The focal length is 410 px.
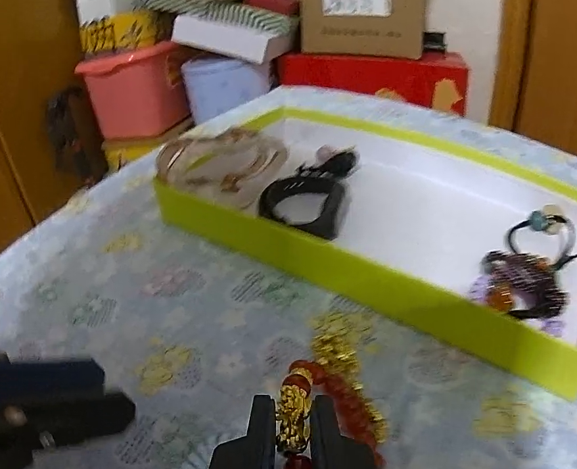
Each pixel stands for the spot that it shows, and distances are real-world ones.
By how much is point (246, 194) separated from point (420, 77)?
636 mm

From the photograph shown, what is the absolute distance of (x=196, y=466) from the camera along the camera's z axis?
135 millimetres

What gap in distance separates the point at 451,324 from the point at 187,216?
16.7 centimetres

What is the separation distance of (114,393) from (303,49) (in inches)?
31.87

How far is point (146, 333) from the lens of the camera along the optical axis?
195 millimetres

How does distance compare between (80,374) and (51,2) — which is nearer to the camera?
(80,374)

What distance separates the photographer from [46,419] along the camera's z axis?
0.343ft

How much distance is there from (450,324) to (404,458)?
0.06 m

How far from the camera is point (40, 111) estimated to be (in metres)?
0.74

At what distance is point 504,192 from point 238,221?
189mm

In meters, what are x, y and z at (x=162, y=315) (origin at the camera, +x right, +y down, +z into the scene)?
(-0.067, 0.041, 0.204)

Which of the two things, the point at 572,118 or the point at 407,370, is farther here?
the point at 572,118

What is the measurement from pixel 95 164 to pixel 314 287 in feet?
2.86

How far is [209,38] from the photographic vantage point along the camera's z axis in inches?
28.88

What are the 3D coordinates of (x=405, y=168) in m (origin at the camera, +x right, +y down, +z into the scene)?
(0.090, -0.054, 0.306)

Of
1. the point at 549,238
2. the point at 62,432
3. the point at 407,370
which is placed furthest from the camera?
the point at 549,238

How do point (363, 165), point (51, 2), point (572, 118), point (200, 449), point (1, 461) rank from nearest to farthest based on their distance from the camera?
1. point (1, 461)
2. point (200, 449)
3. point (363, 165)
4. point (51, 2)
5. point (572, 118)

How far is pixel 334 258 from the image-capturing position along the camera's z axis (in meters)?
0.19

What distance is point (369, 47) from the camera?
757mm

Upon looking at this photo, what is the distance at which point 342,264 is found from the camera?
19.1 cm

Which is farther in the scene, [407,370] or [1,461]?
[407,370]

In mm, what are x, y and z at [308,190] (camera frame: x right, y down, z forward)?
(14, -31, 282)

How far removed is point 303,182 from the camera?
27.9cm
